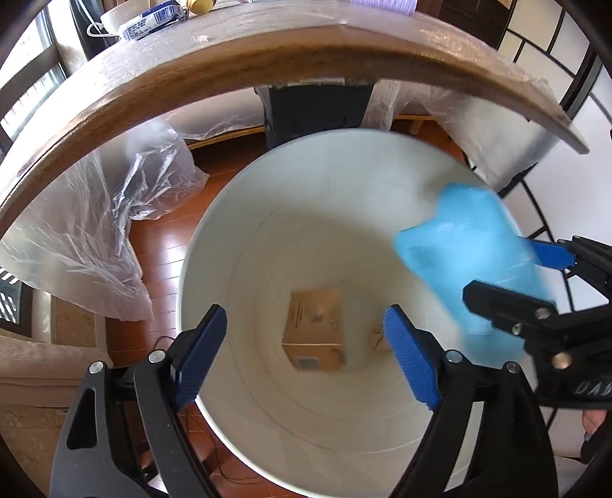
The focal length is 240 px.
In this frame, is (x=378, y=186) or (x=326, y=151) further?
(x=378, y=186)

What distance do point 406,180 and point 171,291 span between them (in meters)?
0.966

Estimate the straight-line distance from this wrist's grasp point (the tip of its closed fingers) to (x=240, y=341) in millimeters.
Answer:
72

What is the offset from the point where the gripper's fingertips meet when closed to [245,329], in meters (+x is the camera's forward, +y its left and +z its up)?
(0.050, 0.048, -0.030)

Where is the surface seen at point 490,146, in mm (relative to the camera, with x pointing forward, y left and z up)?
(309, -353, 197)

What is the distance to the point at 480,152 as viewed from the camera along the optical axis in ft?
1.105

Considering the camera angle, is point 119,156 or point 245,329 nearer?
point 245,329

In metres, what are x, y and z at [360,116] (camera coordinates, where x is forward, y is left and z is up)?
(0.165, -0.046, 0.108)

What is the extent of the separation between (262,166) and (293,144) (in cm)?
2.9

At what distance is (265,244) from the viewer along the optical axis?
0.200m

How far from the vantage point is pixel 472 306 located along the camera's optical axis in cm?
9.9

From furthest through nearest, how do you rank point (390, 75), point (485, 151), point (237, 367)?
1. point (485, 151)
2. point (237, 367)
3. point (390, 75)

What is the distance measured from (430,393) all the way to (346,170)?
0.175m

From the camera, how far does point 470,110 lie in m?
0.298

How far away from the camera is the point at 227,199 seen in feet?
0.507

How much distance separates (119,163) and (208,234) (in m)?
0.457

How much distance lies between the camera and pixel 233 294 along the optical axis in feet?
0.574

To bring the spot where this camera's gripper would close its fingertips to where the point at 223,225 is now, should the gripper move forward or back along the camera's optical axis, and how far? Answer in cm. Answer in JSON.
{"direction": "forward", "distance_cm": 2.4}

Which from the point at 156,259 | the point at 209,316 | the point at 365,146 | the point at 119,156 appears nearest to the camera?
the point at 209,316

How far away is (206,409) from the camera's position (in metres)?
0.094

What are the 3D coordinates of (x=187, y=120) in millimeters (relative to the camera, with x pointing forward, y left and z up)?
(513, 317, 351)

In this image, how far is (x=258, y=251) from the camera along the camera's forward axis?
0.647 feet

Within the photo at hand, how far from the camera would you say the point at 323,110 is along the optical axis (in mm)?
151

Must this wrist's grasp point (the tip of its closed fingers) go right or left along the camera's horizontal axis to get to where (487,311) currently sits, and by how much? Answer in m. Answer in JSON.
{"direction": "right", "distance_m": 0.093}

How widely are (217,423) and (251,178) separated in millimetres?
159

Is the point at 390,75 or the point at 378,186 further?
the point at 378,186

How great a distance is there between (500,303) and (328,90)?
6.42 inches
